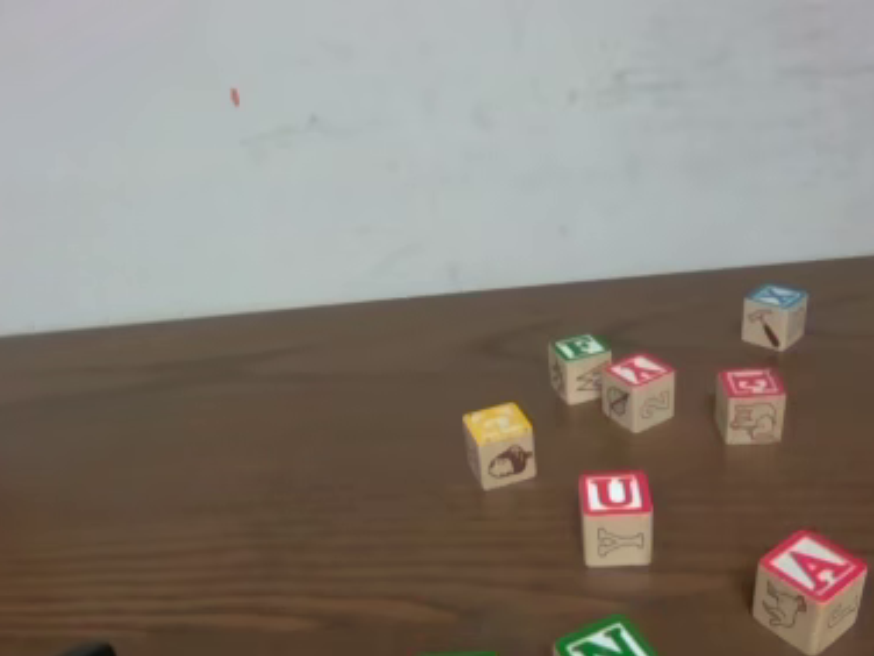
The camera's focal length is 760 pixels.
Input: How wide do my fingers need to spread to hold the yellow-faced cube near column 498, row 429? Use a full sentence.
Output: From the image, the width of the yellow-faced cube near column 498, row 429 is estimated at 3.4 cm.
